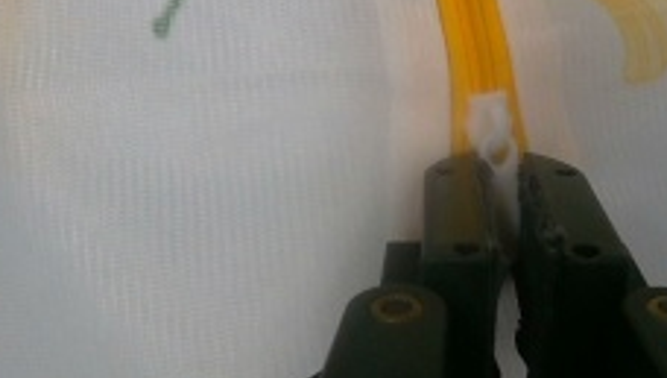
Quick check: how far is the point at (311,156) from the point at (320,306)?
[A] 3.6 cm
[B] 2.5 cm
[B]
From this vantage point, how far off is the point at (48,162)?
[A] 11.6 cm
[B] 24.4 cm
[A]
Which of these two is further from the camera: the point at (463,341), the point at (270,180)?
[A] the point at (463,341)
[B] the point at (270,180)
[B]
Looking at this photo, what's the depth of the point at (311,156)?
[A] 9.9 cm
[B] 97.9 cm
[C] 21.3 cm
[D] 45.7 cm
[A]
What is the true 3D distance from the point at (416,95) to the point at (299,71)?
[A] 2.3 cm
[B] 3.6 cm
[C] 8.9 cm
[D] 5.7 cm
[A]
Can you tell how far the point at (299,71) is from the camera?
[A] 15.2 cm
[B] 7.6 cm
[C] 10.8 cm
[C]
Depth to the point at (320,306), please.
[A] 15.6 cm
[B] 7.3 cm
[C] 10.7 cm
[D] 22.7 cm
[C]
